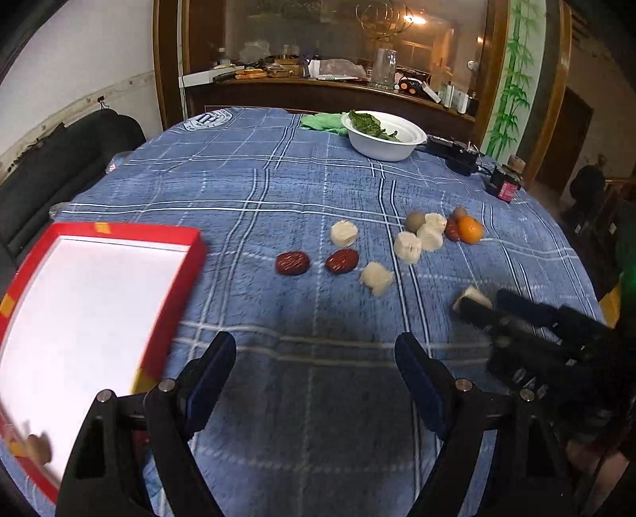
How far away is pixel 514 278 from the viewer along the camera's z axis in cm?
20.1

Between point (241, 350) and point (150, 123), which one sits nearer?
point (241, 350)

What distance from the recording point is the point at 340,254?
190 millimetres

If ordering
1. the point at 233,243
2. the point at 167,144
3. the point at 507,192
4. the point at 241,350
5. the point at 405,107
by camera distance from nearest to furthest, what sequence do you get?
the point at 241,350, the point at 233,243, the point at 507,192, the point at 167,144, the point at 405,107

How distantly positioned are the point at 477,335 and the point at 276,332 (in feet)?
0.503

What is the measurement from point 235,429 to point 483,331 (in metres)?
0.191

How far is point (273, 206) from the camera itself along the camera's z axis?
0.805ft

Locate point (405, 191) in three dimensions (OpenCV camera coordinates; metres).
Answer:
(0.114, -0.098, 0.284)

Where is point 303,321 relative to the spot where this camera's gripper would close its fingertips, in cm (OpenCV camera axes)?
(-0.8, 0.0, 3.1)

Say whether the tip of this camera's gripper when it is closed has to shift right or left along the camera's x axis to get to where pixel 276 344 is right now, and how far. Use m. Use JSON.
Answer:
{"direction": "left", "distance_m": 0.024}

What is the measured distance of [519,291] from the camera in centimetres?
19.0

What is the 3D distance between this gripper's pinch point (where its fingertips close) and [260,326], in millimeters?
45

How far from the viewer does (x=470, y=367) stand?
0.141 metres

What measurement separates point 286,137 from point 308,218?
24.6 cm

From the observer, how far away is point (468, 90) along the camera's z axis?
544mm

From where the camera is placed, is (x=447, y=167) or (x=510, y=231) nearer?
(x=510, y=231)

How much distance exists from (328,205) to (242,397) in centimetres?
19.9

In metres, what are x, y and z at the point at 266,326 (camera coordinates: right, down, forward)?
(-0.032, 0.038, 0.157)

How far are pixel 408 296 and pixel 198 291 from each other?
16.1 cm

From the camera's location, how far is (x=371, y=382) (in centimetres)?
13.6

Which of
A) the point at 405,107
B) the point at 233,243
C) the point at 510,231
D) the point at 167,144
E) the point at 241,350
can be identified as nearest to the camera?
the point at 241,350

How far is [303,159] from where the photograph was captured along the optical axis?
32.7 centimetres

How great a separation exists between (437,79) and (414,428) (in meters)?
2.102

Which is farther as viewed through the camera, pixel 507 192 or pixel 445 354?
pixel 507 192

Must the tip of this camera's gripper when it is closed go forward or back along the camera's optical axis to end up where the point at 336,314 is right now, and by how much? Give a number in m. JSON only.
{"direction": "forward", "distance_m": 0.037}

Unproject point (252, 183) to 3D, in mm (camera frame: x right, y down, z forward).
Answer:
(-75, -102, 273)

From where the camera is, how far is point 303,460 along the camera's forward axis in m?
0.102
